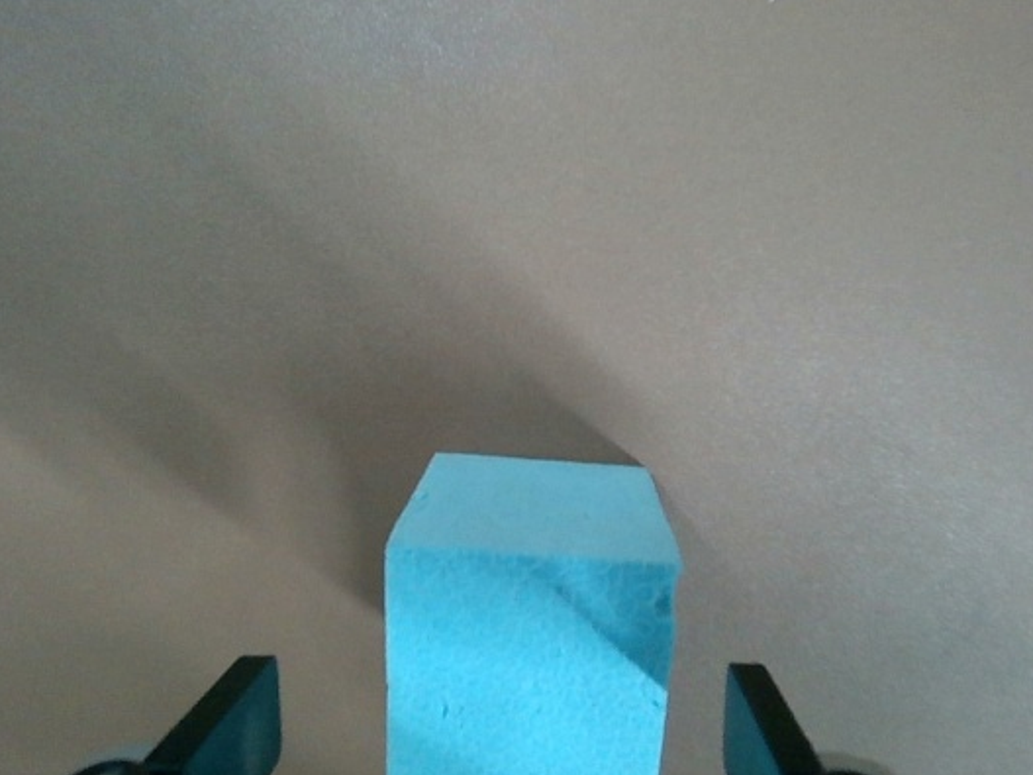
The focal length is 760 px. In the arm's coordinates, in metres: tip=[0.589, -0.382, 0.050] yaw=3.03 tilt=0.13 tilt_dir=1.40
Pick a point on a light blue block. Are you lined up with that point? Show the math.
Light blue block: at (530, 652)
Spot straight below the gripper: (503, 702)
Error right in the picture ≈ 0.006 m
Error up in the picture ≈ 0.015 m
Picture right, in the arm's axes = (cos(yaw), sin(yaw)) = (cos(3.03), sin(3.03)) = (-0.994, 0.111)
Picture up, in the arm's axes = (-sin(yaw), cos(yaw)) = (-0.111, -0.994)
Move = error right × picture right + error up × picture up = 0.006 × (-0.994, 0.111) + 0.015 × (-0.111, -0.994) = (-0.008, -0.014) m
New position = tip + move = (0.589, -0.382) + (-0.008, -0.014) = (0.581, -0.396) m
Length of the move = √((-0.008)² + (-0.014)²) = 0.016 m
Lined up (within 0.02 m)? 0.016 < 0.02, so yes
